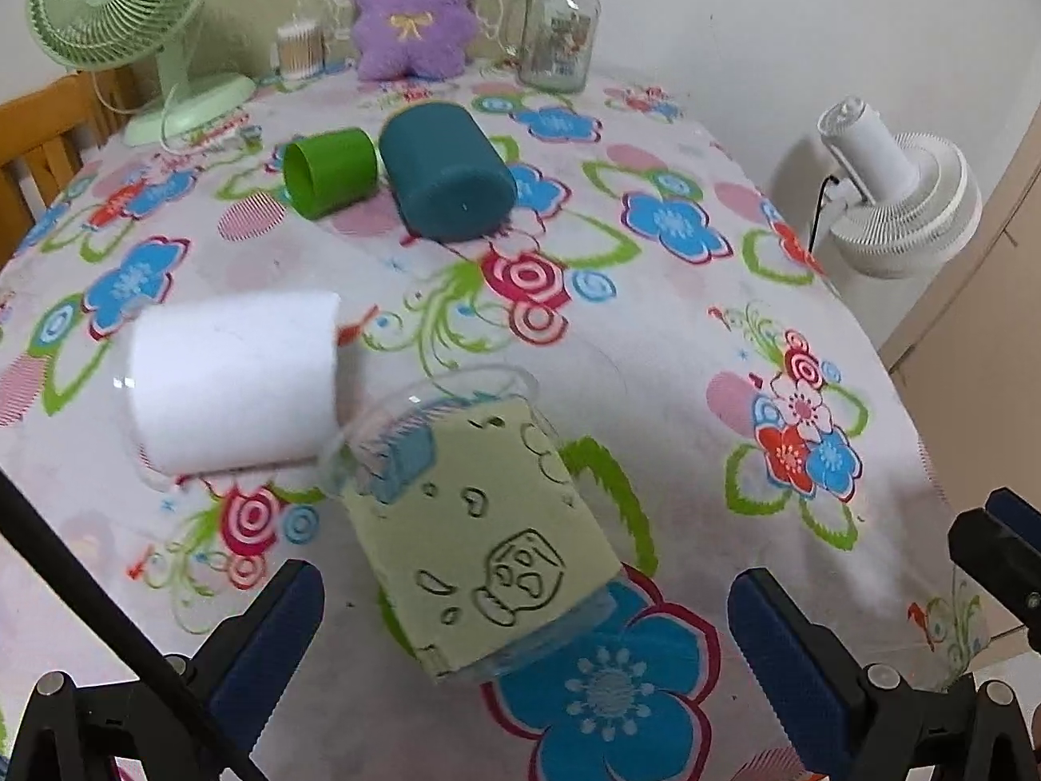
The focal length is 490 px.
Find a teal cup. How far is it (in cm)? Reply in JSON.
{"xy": [446, 176], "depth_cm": 23.1}
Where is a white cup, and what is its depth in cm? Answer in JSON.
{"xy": [235, 380], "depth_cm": 14.1}
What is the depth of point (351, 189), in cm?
27.0
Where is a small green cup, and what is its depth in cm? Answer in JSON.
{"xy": [328, 172], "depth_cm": 25.0}
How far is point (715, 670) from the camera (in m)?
0.16
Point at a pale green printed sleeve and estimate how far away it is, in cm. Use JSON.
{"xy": [470, 520], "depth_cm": 11.6}
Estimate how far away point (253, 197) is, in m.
0.29
